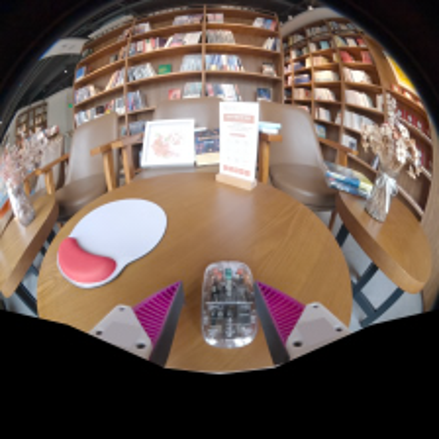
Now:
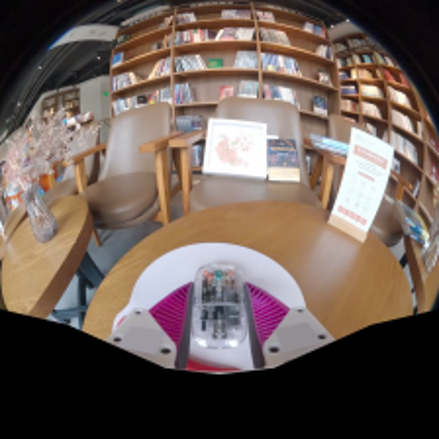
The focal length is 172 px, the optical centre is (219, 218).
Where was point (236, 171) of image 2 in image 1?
[168, 162]
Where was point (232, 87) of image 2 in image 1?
[179, 89]
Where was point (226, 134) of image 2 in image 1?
[160, 132]
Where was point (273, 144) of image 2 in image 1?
[200, 134]
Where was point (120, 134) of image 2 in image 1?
[79, 143]
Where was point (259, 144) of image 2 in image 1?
[188, 136]
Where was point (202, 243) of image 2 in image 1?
[116, 201]
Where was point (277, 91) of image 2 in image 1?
[220, 88]
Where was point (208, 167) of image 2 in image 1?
[146, 161]
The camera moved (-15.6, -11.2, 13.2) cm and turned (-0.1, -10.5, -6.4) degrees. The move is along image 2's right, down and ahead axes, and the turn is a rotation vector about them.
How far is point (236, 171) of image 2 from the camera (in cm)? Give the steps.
Match in image 1: (168, 162)
Lens distortion: too large to triangulate
Estimated depth ≈ 78.8 cm
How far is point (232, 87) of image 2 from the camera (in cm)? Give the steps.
Match in image 1: (179, 89)
Lens distortion: too large to triangulate
Estimated depth ≈ 151.1 cm
